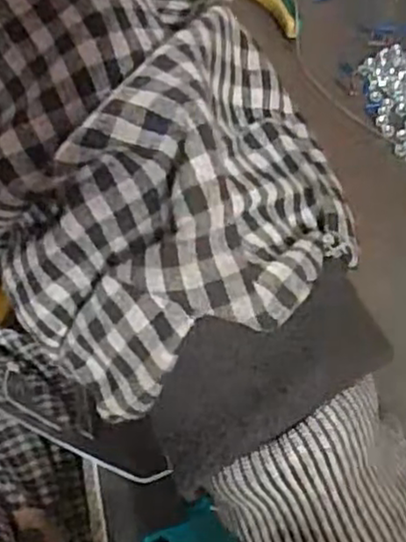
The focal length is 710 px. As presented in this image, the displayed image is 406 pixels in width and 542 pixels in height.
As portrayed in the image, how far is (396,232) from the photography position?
1.116ft

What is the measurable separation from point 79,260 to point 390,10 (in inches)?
12.73

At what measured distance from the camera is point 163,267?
158 millimetres

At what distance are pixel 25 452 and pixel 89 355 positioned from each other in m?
0.279

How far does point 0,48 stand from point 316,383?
113 mm

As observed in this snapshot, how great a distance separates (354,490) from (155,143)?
9.3cm

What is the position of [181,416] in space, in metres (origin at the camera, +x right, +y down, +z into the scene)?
(-0.005, 0.034, 0.167)

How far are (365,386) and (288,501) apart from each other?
0.110 feet

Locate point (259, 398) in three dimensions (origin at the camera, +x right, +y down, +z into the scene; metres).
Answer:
(0.013, 0.030, 0.162)

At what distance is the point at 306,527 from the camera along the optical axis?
15.9 centimetres

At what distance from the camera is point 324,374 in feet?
0.540

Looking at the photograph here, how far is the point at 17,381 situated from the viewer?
478 mm

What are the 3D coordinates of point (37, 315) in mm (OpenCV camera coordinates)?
(-44, 12, 198)

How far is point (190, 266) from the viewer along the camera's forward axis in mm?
156

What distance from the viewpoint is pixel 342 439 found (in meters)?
0.162

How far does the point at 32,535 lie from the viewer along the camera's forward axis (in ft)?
1.307

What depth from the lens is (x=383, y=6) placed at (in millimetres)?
427

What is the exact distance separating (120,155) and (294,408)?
0.072 meters
